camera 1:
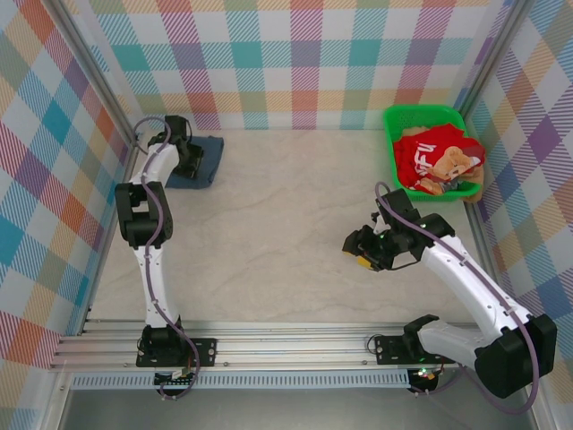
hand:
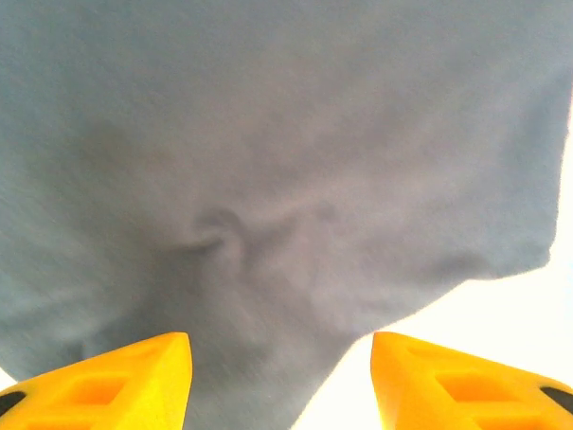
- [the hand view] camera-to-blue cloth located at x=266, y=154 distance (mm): 123
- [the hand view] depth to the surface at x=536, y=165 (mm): 202
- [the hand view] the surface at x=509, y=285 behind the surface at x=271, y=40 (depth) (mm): 120
